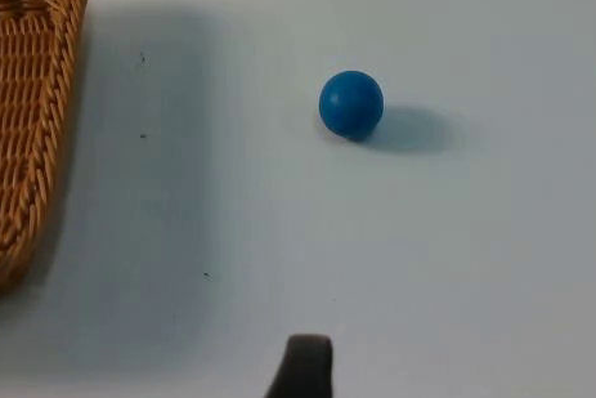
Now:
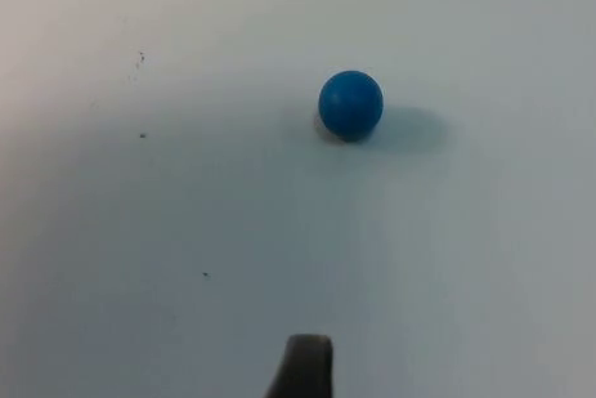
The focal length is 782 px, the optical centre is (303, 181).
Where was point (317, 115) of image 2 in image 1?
[317, 115]
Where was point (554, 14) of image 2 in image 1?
[557, 13]
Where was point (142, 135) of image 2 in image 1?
[142, 136]
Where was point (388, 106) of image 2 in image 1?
[390, 106]
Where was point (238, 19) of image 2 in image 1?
[240, 20]
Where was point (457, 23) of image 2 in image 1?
[460, 23]
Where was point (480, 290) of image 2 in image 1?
[484, 291]
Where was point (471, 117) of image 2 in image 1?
[474, 117]
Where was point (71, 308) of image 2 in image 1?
[72, 310]
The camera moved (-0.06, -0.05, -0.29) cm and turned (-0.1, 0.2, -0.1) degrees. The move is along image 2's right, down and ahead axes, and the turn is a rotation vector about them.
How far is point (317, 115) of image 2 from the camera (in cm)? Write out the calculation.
In image 1: (317, 115)
Lens distortion: small
Without the rotation = (317, 115) rotated by (0.1, -0.2, 0.1) degrees = (314, 114)
Shift in x = 314 − 317 = -3 px, too small to triangulate
Depth by eye ≈ 51.5 cm
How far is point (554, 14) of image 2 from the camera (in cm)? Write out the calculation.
In image 1: (557, 13)
Lens distortion: small
Without the rotation = (557, 13) rotated by (0.1, -0.2, 0.1) degrees = (554, 12)
Shift in y = 12 − 14 = -2 px, too small to triangulate
Depth by eye ≈ 58.5 cm
